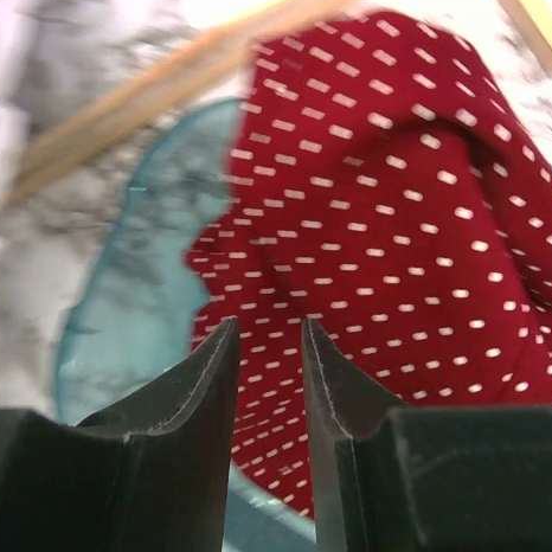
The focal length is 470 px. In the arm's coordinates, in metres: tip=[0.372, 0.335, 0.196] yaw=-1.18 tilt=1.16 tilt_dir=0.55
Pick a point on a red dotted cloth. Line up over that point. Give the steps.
Red dotted cloth: pixel (399, 214)
Going straight down, the gripper lands at: (370, 363)
Error right in the image ≈ 0.041 m
Error up in the image ≈ 0.042 m
Image right, in the arm's axes = (cos(yaw), sin(yaw)) = (cos(-1.18), sin(-1.18)) = (0.381, -0.925)
Image up, in the arm's axes = (-sin(yaw), cos(yaw)) = (0.925, 0.381)
Move = error right × image right + error up × image up = 0.041 × (0.381, -0.925) + 0.042 × (0.925, 0.381) = (0.054, -0.022) m
Goal = tip + move = (0.372, 0.335) + (0.054, -0.022) = (0.426, 0.313) m
Length of the move = √(0.054² + (-0.022)²) = 0.058 m
Lined up already (within 0.02 m)? 0.058 ≥ 0.02, so no
